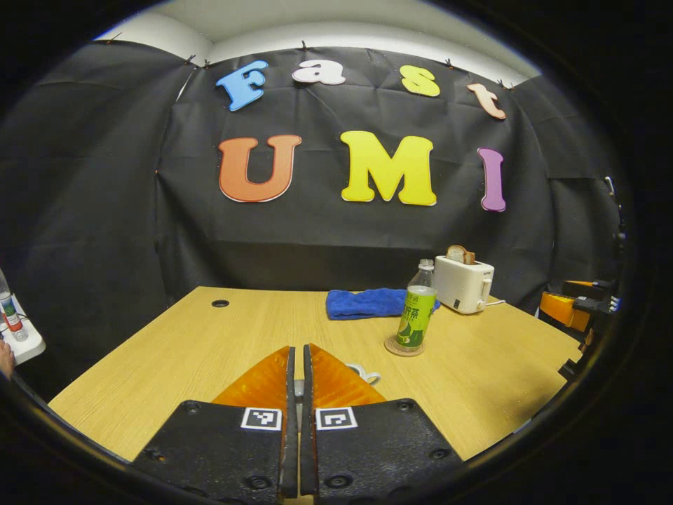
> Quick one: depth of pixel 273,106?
67.5 cm, roughly.
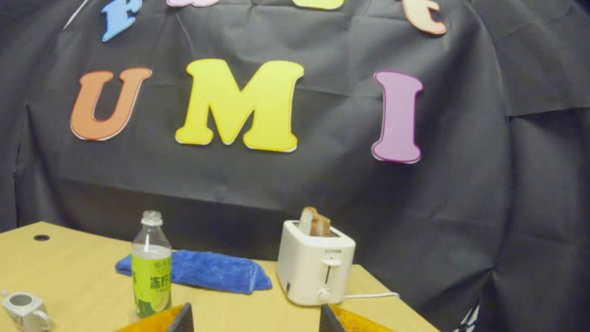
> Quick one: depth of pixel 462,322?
77.4 cm, roughly.
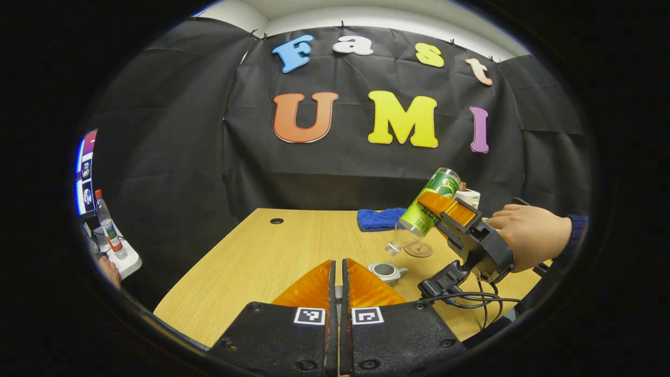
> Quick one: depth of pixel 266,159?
72.9 cm, roughly.
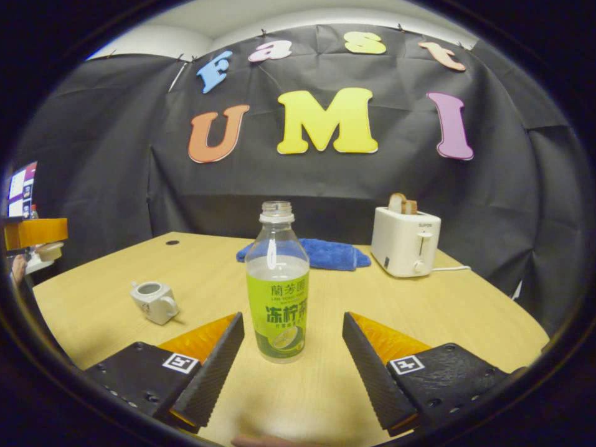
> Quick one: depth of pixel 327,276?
46.2 cm, roughly.
